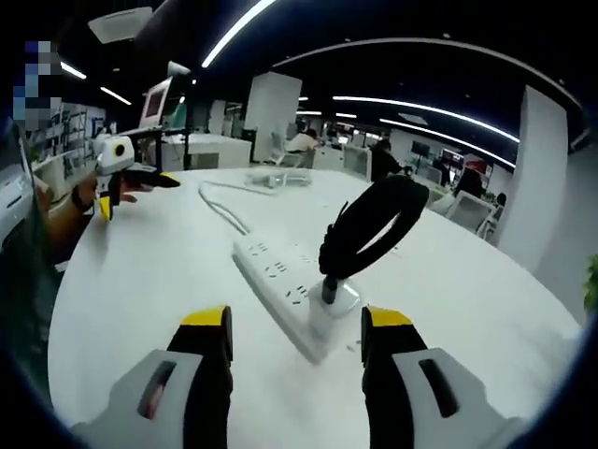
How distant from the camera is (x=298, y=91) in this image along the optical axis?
4.317 m

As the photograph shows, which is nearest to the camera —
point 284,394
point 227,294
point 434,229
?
point 284,394

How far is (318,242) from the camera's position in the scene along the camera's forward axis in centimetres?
36.8

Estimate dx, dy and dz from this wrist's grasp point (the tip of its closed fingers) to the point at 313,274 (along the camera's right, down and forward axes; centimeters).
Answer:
(0.6, 0.3, 9.7)

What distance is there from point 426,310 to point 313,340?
0.638ft

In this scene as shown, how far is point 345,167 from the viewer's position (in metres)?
2.347

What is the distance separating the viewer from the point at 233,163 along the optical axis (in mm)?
2149

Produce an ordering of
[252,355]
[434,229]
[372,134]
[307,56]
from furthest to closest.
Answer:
[372,134] → [307,56] → [434,229] → [252,355]

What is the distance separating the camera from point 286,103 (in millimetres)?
4350

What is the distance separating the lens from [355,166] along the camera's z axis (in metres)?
2.212

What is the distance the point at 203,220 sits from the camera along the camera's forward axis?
1.215ft

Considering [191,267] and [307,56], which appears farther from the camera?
[307,56]

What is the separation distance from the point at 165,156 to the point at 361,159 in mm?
2124

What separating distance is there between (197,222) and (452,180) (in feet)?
18.043

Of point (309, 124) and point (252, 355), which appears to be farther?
point (309, 124)

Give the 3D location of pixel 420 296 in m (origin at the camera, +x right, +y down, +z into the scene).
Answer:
(0.194, 0.116, 0.258)

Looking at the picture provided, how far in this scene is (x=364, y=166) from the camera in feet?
6.846

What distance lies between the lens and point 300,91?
4.377 meters

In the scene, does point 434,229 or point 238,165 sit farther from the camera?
point 238,165

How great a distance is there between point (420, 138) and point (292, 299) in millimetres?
5547

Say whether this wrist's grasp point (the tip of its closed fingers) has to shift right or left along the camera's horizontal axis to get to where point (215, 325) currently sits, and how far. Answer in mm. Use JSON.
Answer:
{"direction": "left", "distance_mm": 52}

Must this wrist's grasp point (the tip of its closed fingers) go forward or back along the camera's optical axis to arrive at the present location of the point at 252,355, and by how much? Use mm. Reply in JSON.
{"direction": "forward", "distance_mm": 27}

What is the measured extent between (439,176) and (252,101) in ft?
16.179

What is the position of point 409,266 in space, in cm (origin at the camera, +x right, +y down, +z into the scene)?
(21.7, 8.1, 33.6)

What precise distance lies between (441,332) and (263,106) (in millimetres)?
5073

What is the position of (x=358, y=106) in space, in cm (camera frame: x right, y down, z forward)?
(163.6, -324.3, 454.1)

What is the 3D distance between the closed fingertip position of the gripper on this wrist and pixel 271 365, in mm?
87
